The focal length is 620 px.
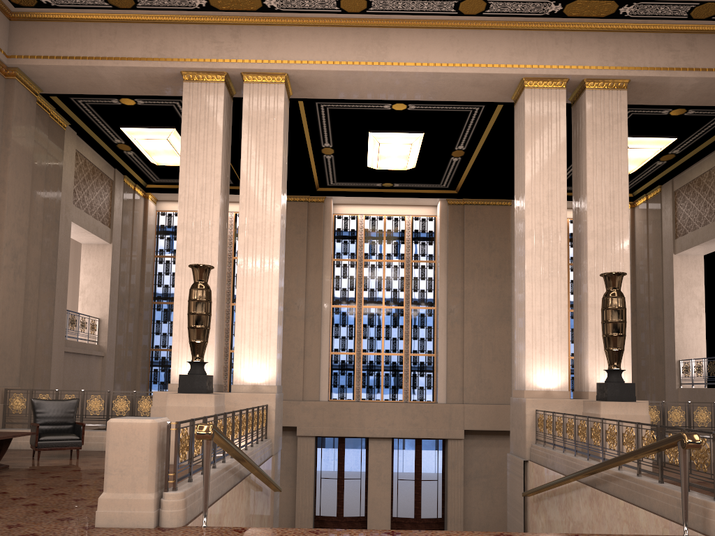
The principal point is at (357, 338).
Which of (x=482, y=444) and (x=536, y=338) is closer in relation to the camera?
(x=536, y=338)

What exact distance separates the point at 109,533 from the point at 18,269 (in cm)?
784

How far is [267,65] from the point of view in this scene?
10258 mm

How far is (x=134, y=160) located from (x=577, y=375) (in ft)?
37.3

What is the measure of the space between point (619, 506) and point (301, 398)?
1122 cm

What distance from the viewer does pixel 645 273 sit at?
16.3 m

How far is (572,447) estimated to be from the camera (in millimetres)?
9638

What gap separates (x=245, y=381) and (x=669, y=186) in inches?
464

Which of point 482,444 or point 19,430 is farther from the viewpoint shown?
point 482,444

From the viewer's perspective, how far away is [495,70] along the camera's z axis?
10251 mm

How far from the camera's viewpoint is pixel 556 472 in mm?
8248

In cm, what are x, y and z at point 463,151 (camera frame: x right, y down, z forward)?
(243, -428, 1403)

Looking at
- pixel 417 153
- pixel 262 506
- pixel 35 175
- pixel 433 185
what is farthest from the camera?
pixel 433 185

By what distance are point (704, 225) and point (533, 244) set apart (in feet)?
20.1

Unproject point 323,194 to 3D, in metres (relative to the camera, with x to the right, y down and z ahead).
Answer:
(-0.93, -3.98, 16.95)

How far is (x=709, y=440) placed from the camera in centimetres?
1343

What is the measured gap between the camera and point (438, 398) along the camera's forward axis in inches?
659

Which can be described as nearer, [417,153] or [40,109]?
[40,109]

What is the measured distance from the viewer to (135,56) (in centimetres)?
1027

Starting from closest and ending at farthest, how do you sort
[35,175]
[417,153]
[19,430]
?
[19,430]
[35,175]
[417,153]

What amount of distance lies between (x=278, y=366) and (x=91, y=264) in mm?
7346

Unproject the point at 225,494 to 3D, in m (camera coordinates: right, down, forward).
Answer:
(-1.31, 1.55, 6.11)

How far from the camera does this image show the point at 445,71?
33.6 feet
